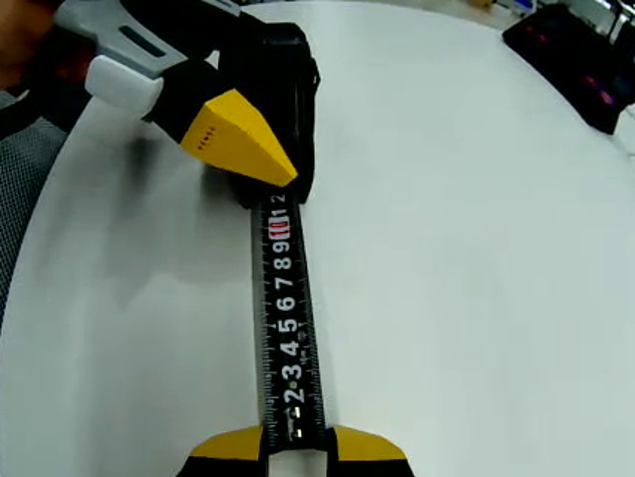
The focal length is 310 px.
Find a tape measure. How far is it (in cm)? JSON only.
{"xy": [293, 409], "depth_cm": 11.0}
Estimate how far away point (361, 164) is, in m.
0.184
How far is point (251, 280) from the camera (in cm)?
15.5
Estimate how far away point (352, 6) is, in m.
0.316
